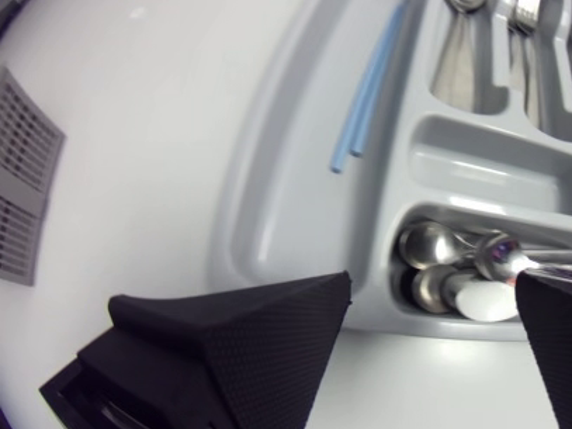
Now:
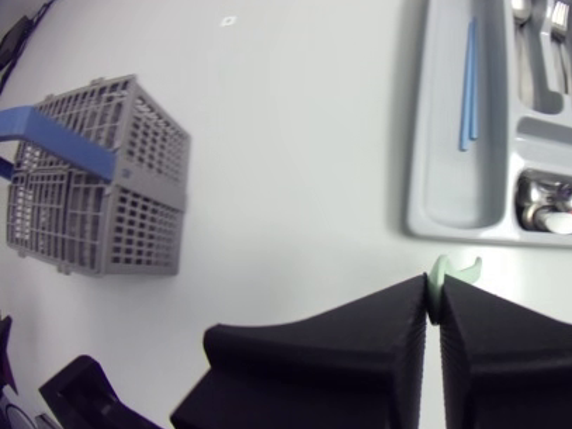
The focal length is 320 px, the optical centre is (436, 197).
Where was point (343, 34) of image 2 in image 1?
[230, 20]
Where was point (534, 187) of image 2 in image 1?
[443, 237]
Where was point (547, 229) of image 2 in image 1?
[458, 312]
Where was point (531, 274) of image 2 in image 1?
[436, 377]
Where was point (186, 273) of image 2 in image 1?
[41, 286]
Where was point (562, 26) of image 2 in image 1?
[531, 15]
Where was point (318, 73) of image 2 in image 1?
[186, 65]
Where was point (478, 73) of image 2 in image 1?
[387, 63]
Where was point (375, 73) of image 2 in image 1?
[247, 64]
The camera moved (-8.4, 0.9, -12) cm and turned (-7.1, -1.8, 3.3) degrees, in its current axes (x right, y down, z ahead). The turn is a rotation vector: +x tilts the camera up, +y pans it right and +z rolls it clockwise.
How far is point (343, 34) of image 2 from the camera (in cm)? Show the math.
Match in image 1: (230, 20)
Lens distortion: too large to triangulate
Depth: about 31.6 cm
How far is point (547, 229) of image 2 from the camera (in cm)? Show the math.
Match in image 1: (458, 312)
Lens distortion: too large to triangulate
Depth: about 29.1 cm
